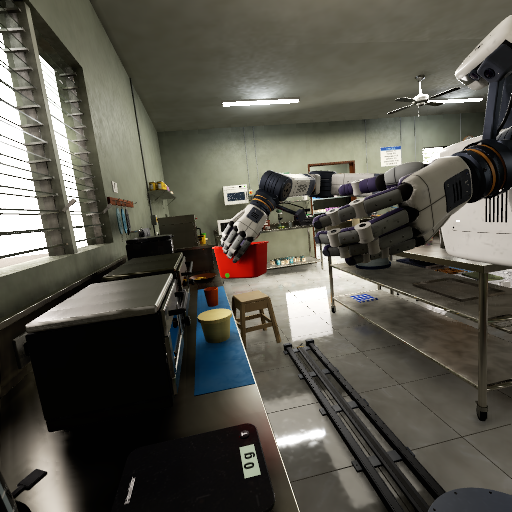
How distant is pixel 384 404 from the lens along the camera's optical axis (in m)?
1.87

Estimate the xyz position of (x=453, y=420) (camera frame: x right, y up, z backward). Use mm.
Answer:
(1098, -915, -1677)

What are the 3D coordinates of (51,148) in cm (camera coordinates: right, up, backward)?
(-91.2, 48.0, -134.6)

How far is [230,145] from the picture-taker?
5.88 meters

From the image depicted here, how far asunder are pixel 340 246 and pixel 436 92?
6.23 meters

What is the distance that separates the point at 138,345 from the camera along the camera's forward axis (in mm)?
596

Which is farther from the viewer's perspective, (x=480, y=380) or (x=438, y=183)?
(x=480, y=380)

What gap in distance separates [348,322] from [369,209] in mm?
3093

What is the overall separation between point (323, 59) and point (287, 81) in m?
0.62

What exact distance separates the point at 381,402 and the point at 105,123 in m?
2.66

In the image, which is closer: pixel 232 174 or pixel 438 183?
pixel 438 183

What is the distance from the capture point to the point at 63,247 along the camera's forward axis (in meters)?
1.40

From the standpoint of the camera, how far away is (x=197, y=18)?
2515 millimetres

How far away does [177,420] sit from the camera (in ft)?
1.98

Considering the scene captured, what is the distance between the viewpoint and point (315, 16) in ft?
8.73

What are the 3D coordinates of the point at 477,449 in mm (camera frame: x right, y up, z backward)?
(1084, -947, -1477)

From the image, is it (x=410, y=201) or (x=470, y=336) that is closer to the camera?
(x=410, y=201)

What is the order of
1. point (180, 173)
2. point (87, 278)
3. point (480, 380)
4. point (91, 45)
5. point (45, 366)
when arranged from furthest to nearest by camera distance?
point (180, 173), point (91, 45), point (480, 380), point (87, 278), point (45, 366)

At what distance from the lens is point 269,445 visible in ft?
1.69

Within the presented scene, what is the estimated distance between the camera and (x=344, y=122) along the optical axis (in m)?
6.23

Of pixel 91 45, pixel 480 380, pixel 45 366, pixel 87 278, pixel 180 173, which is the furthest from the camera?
pixel 180 173

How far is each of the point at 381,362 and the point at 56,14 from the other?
2973 mm

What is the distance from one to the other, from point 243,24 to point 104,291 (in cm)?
286.8
